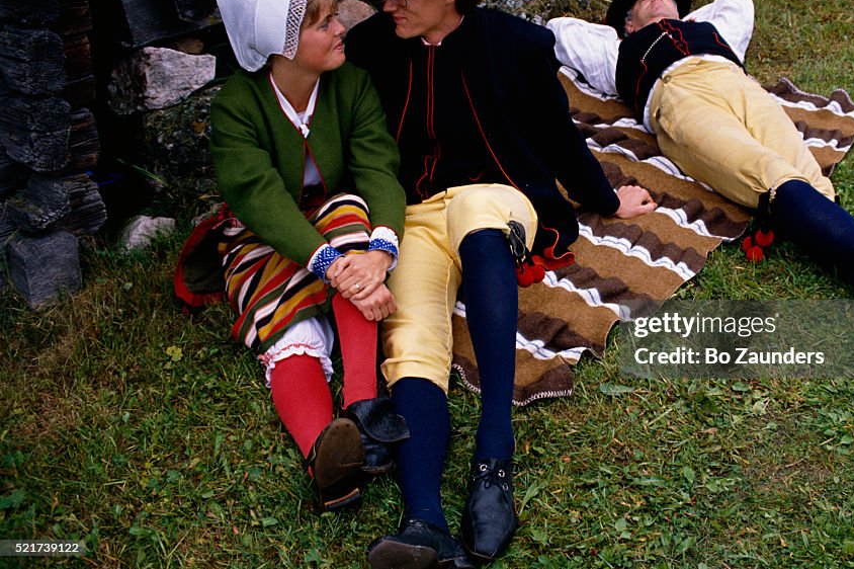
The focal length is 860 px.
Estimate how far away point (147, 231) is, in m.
4.10
